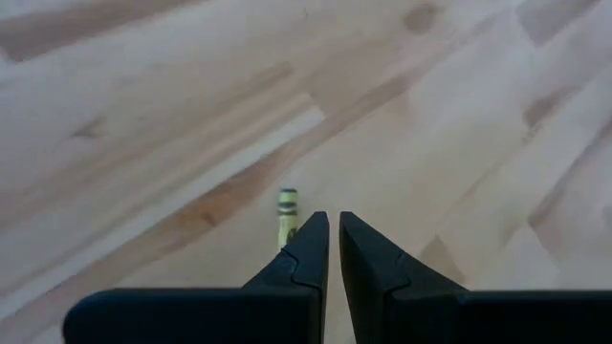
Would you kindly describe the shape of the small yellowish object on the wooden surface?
A thin cylinder
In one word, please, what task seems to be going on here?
Grasping
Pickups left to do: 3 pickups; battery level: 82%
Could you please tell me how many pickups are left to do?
3 pickups
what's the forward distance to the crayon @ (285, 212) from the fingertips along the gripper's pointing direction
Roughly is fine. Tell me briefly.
5 centimeters forward.
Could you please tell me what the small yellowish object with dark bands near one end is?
It is a crayon.
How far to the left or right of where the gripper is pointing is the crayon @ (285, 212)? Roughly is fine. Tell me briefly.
Approximately 2 centimeters to the left.
